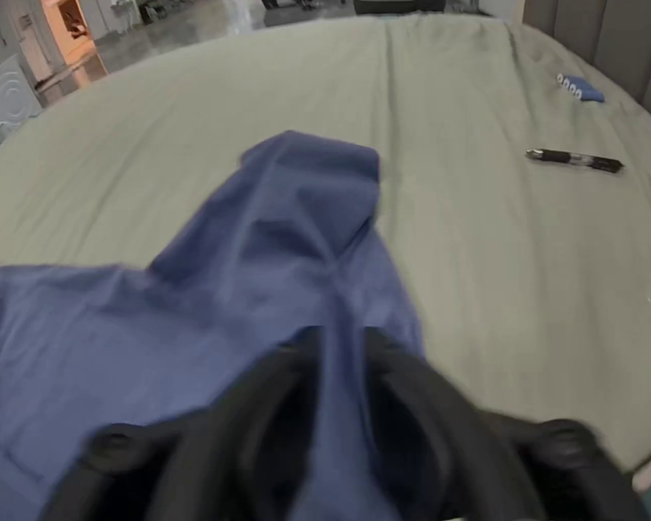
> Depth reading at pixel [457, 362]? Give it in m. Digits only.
0.16
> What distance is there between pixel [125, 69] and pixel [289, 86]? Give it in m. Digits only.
0.67
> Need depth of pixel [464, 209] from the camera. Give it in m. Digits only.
0.21
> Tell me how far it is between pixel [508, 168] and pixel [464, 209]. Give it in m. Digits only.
0.08
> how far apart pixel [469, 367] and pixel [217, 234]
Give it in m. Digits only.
0.19
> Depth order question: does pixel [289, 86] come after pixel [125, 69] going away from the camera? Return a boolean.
false
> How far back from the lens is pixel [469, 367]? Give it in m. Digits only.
0.16
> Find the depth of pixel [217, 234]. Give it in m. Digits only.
0.20
